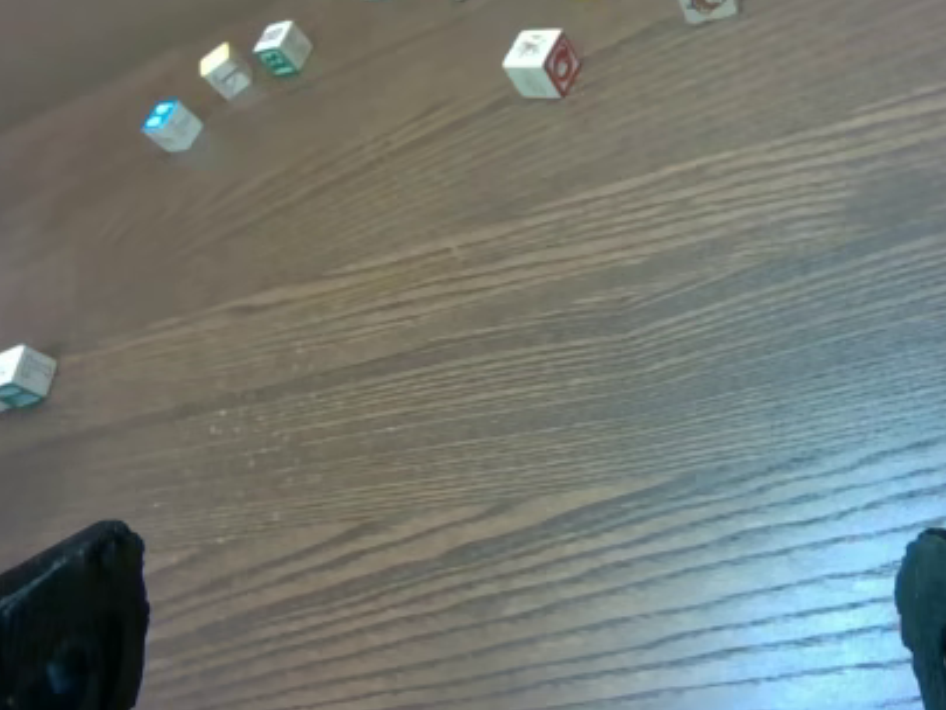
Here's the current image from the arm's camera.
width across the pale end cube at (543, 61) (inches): 1.8
